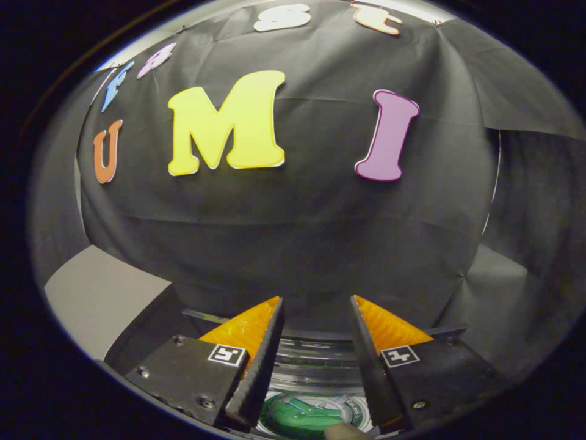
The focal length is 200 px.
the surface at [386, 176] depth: 18.0 inches
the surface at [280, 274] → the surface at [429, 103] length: 29.6 inches
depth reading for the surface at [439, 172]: 16.0 inches
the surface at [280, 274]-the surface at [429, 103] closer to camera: the surface at [429, 103]
